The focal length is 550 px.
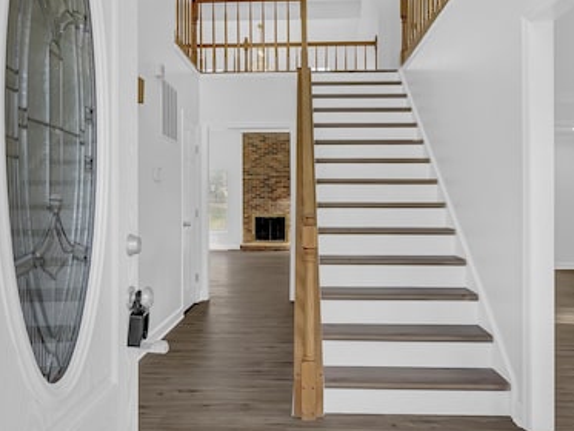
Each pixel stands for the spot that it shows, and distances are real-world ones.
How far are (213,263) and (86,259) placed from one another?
30.6ft

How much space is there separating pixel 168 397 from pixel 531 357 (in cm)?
198

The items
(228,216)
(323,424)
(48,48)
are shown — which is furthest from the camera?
(228,216)

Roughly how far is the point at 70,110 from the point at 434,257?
3.30 metres

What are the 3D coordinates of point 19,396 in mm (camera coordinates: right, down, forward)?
(-369, 250, 755)

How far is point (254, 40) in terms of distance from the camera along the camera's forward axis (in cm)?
1197

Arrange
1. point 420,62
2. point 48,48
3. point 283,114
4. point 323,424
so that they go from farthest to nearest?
1. point 283,114
2. point 420,62
3. point 323,424
4. point 48,48

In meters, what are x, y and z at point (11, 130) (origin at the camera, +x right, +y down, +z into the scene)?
(-0.39, -0.12, 0.77)

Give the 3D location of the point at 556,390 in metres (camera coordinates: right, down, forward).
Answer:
(1.64, 1.07, 3.32)

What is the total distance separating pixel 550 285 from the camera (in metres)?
2.71

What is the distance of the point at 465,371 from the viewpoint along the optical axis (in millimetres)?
3120

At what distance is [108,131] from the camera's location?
3.63ft

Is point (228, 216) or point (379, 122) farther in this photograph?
point (228, 216)

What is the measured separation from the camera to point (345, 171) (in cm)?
483

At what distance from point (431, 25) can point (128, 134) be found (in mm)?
4271

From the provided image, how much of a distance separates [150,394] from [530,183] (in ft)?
7.87

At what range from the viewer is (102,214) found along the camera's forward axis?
3.53ft

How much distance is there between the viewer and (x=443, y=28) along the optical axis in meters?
4.43

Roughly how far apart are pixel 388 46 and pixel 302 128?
14.0 ft

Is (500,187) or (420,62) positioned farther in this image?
(420,62)

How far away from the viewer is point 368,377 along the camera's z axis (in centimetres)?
300

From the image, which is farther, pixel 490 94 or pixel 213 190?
pixel 213 190

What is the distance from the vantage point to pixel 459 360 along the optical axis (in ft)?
10.5
